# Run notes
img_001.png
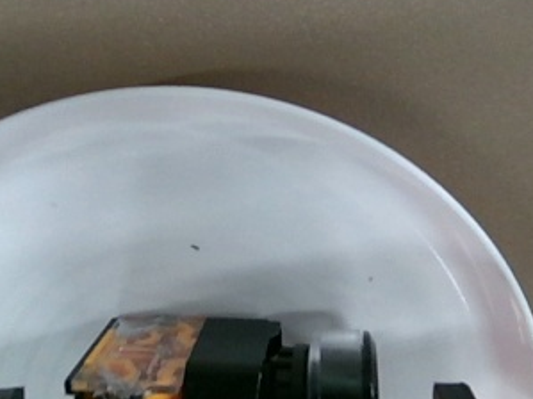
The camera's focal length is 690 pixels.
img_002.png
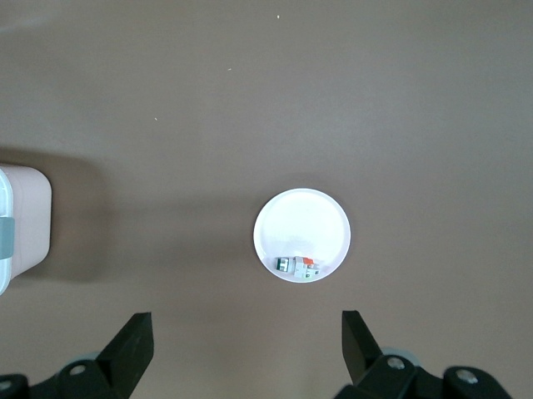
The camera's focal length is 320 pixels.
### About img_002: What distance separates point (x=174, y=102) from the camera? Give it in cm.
60.6 cm

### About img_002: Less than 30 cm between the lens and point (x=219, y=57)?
No

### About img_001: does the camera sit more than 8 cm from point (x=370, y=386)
Yes

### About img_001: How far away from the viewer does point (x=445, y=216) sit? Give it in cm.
16.5 cm

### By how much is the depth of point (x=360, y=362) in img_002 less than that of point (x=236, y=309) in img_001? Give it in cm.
6.3 cm

